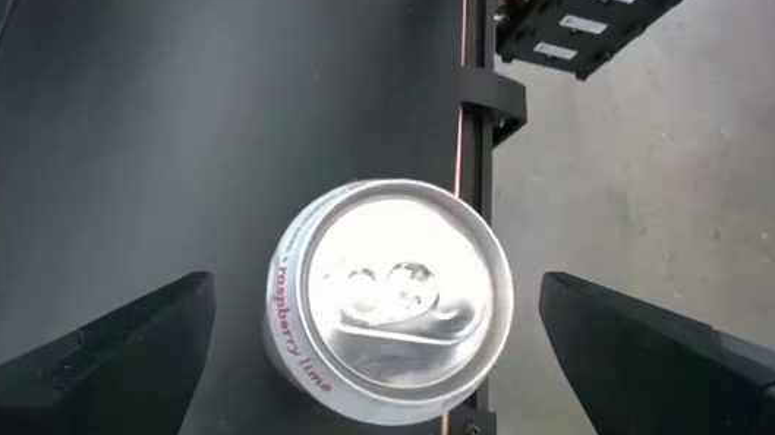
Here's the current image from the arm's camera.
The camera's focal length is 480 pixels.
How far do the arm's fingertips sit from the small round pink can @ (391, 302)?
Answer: 0.5 cm
